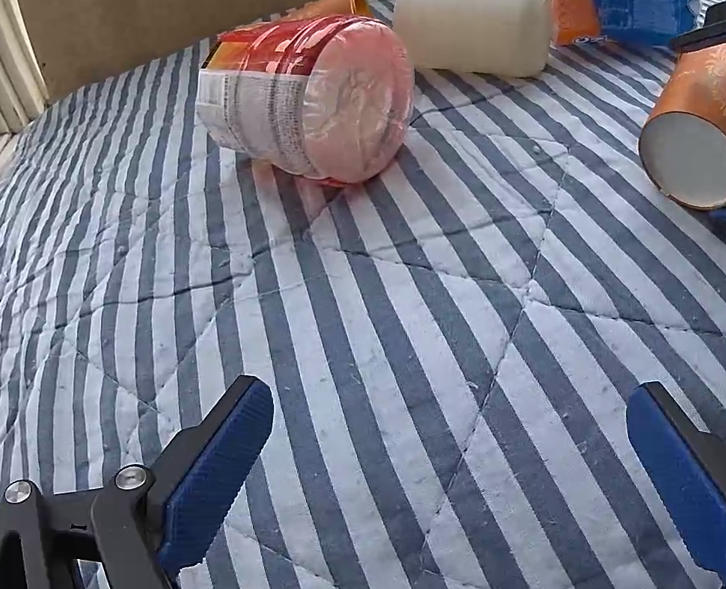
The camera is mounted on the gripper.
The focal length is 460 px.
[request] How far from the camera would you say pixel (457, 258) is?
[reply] 18.7 cm
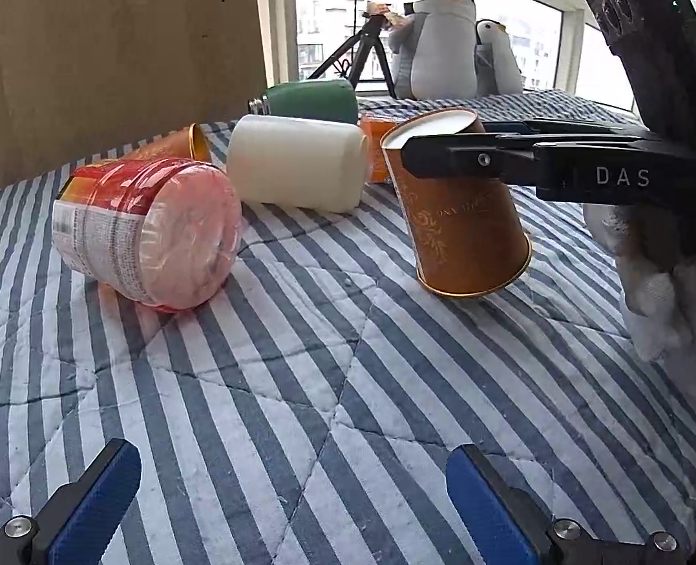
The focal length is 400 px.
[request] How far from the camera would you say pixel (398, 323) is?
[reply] 21.5 cm
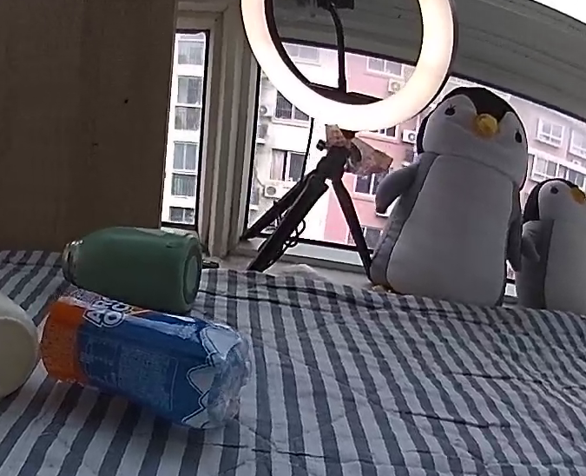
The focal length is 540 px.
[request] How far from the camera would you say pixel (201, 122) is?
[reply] 72.6 cm
